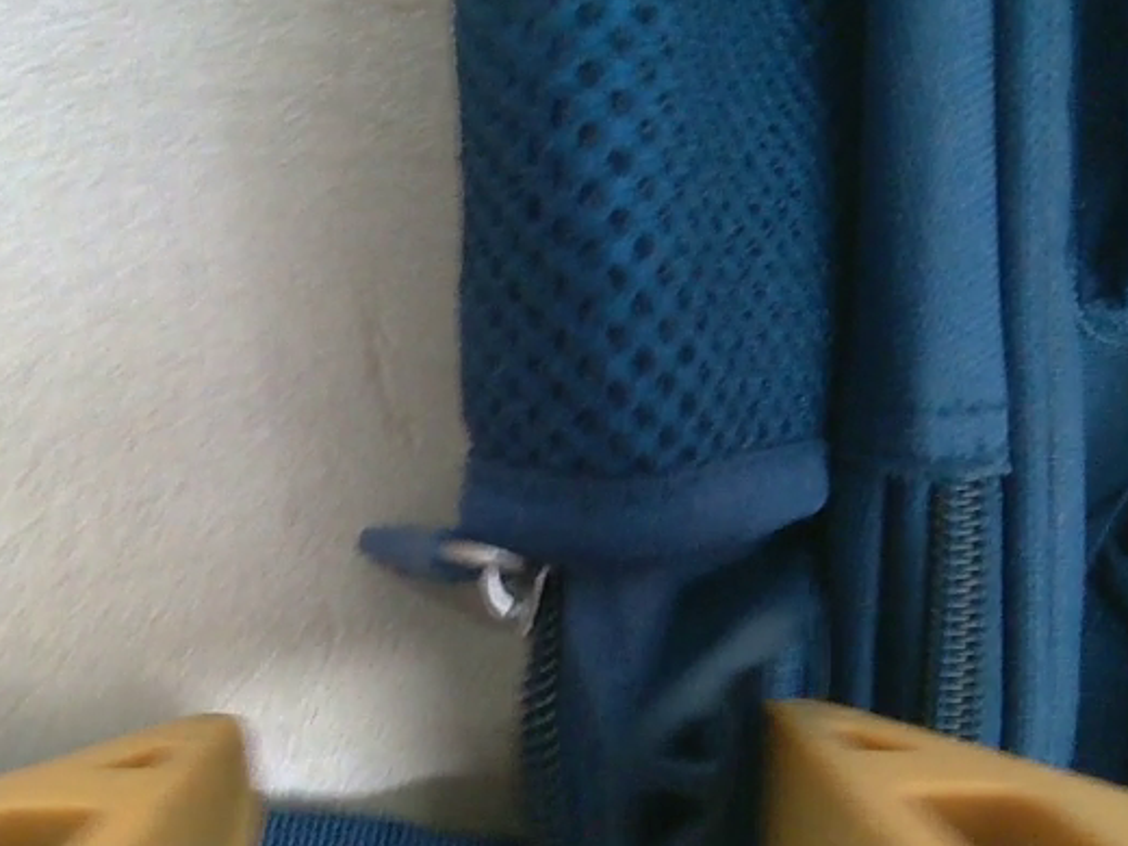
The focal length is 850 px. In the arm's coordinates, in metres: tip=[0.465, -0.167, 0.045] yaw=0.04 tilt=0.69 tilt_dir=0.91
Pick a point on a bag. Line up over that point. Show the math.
Bag: at (827, 287)
Spot straight below the gripper: (410, 691)
Gap right in the picture ≈ 0.031 m
Gap up in the picture ≈ 0.050 m
Picture right, in the arm's axes = (cos(yaw), sin(yaw)) = (cos(0.04), sin(0.04)) = (0.999, 0.040)
Picture up, in the arm's axes = (-sin(yaw), cos(yaw)) = (-0.040, 0.999)
Move = gap right · picture right + gap up · picture up = 0.031 · (0.999, 0.040) + 0.050 · (-0.040, 0.999) = (0.029, 0.051) m
New position = tip + move = (0.465, -0.167) + (0.029, 0.051) = (0.494, -0.116) m
Length of the move = √(0.029² + 0.051²) = 0.059 m
Lined up before moving (within 0.02 m)? 0.059 ≥ 0.02, so no
